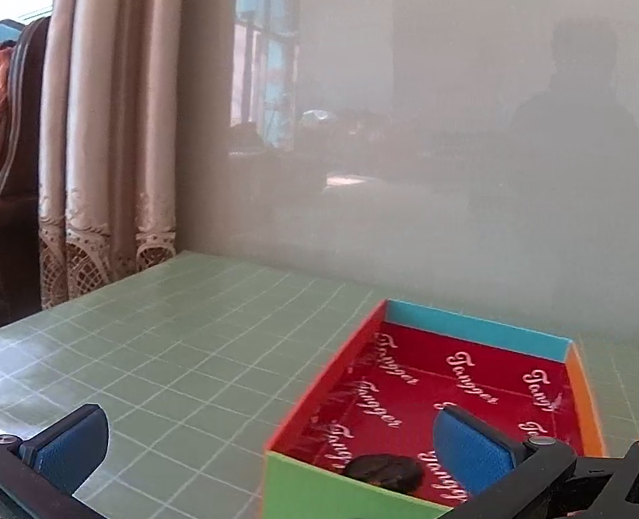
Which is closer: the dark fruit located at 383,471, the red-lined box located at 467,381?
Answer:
the dark fruit
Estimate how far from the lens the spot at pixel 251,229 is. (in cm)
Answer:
73.3 centimetres
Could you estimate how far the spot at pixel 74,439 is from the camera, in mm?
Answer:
98 millimetres
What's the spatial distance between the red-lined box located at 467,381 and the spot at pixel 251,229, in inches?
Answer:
16.8 inches
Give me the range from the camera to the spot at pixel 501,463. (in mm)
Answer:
98 millimetres
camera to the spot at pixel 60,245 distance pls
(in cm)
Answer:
65.3 centimetres
